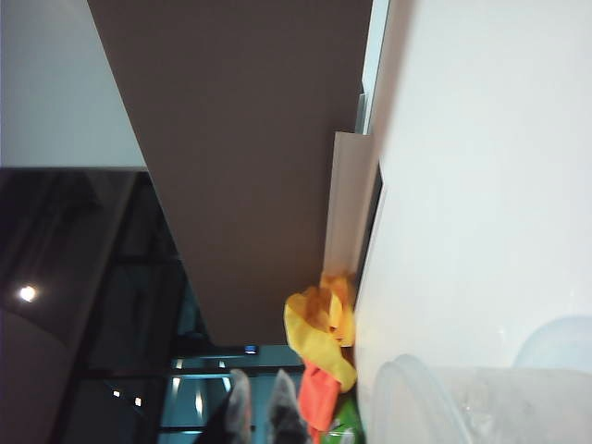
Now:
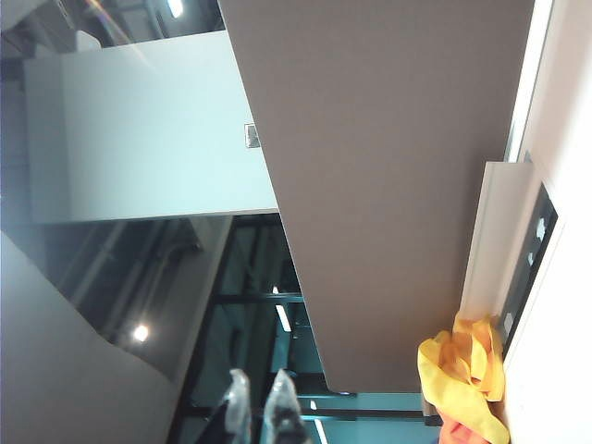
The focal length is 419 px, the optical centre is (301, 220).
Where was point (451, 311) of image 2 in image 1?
[318, 269]
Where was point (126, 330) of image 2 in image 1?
[12, 291]
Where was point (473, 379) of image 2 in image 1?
[330, 328]
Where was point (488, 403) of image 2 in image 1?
[341, 348]
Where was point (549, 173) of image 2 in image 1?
[381, 148]
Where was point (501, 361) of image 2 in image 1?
[352, 311]
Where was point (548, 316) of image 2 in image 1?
[376, 271]
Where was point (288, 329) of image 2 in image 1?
hidden
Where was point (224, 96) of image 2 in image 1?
hidden
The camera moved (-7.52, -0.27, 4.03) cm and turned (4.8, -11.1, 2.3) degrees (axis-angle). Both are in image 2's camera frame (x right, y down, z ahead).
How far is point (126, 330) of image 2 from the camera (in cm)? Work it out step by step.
In image 1: (12, 291)
Lens distortion: small
Corrected for the turn = (12, 291) rotated by (-4.8, 11.1, -2.3) degrees = (118, 328)
Parallax in x = 118 - 126 = -8 px, too small to triangulate
Depth by eye ≈ 332.0 cm
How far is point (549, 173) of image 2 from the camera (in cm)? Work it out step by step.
In image 1: (381, 148)
Lens distortion: small
Corrected for the turn = (381, 148) rotated by (-4.8, 11.1, -2.3) degrees = (466, 176)
Parallax in x = 466 - 549 = -83 px
Pixels from centre = 466 - 301 = 165 px
Depth = (focal length * move right - pixels from centre * move ahead) / parallax = (419 * (-7.52) - 165 * 4.03) / (-83) = (-3150.88 - 664.95) / (-83) = -3815.83 / (-83) = 46.0 cm
